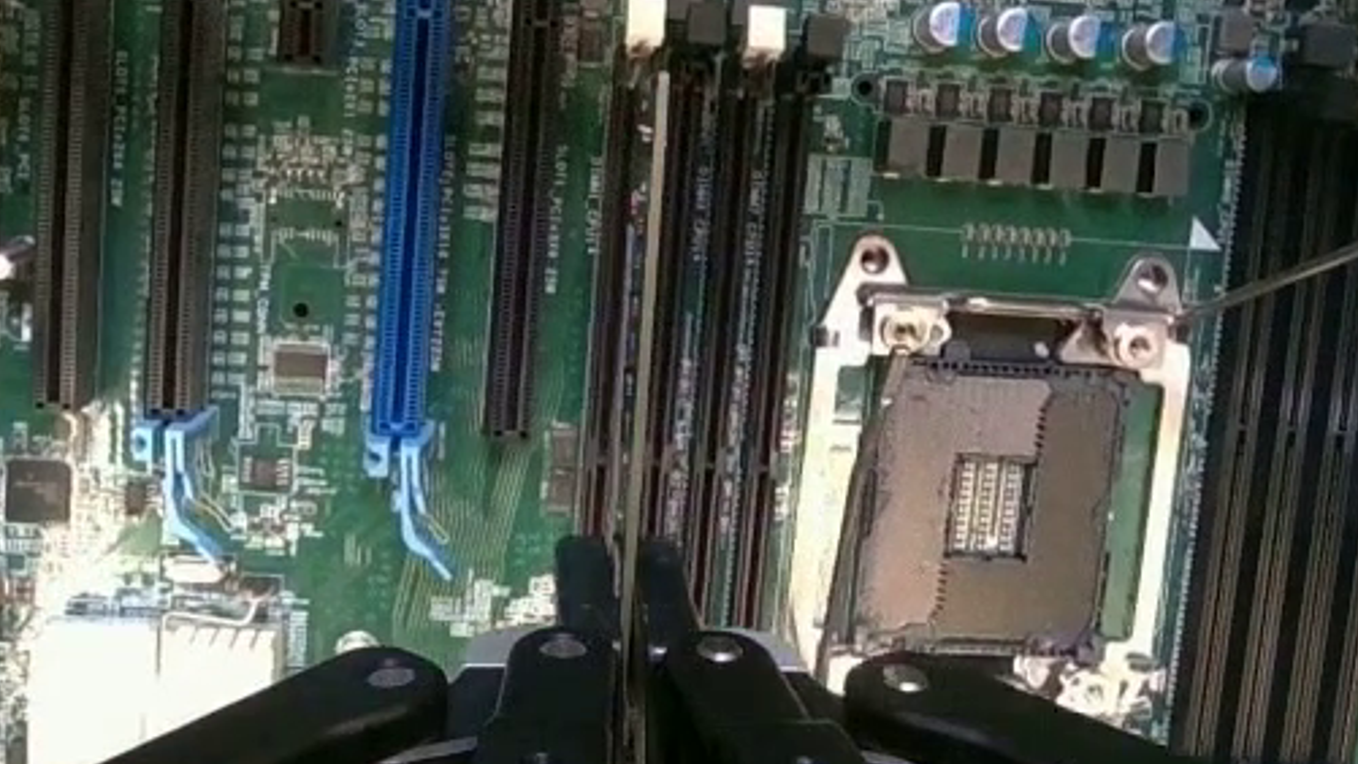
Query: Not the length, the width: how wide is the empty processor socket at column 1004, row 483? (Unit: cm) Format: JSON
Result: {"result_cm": 5.0}
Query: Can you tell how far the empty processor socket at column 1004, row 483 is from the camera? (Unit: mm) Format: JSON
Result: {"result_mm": 208}
